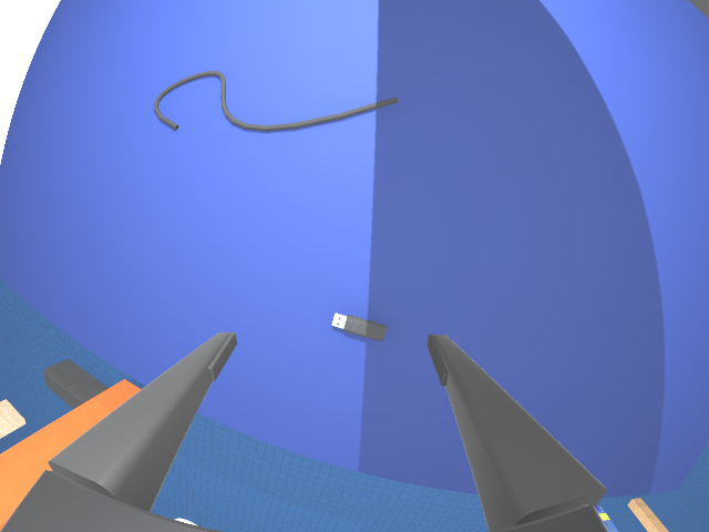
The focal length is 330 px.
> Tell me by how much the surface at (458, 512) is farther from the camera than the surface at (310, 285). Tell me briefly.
About 86.8 cm.
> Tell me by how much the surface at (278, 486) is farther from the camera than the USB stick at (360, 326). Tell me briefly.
About 93.6 cm.
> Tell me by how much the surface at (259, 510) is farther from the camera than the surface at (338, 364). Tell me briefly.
About 95.2 cm.
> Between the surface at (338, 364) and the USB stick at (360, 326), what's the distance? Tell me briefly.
Around 5.0 cm.
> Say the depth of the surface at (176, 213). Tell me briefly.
About 31.5 cm.
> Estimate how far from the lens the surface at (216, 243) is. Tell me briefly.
Estimated at 31.4 cm.
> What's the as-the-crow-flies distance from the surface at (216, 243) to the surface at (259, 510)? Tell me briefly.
That's roughly 159.6 cm.
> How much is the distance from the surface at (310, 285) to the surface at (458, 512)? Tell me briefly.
Best guess: 152.2 cm.
